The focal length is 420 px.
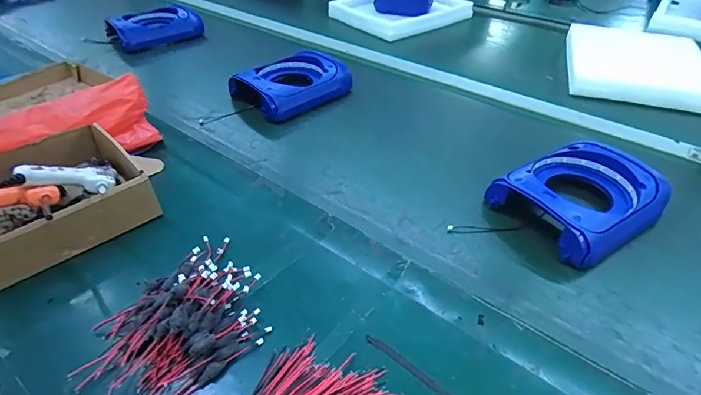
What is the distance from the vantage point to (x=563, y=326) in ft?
1.56

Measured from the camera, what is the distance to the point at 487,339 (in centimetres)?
45.6

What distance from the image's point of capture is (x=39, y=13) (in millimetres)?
1034

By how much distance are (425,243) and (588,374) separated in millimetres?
236

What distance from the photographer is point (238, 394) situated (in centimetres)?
40.7

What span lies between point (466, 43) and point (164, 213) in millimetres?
1012

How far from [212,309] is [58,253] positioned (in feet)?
0.73

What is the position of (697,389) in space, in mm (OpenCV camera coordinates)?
(354, 195, 424)

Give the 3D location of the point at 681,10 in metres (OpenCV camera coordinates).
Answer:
(0.862, -0.486, 1.084)

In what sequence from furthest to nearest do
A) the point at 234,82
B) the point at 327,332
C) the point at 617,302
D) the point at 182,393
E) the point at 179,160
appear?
the point at 234,82, the point at 179,160, the point at 617,302, the point at 327,332, the point at 182,393

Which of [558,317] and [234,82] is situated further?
[234,82]

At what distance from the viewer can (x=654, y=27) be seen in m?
1.06

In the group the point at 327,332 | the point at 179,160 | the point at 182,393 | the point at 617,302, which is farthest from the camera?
the point at 179,160

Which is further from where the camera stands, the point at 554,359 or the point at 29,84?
the point at 29,84

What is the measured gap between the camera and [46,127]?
1.916 feet

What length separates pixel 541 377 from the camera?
0.42m

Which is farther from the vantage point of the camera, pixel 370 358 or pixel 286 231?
pixel 286 231

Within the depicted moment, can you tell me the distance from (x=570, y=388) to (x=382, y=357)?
18.8 centimetres

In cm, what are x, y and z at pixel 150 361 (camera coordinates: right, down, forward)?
(-19.7, 16.1, 41.1)

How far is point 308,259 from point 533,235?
1.038 ft

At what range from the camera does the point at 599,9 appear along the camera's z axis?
3.942ft

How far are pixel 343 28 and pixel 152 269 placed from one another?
2.977ft

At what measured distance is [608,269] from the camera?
54.2cm
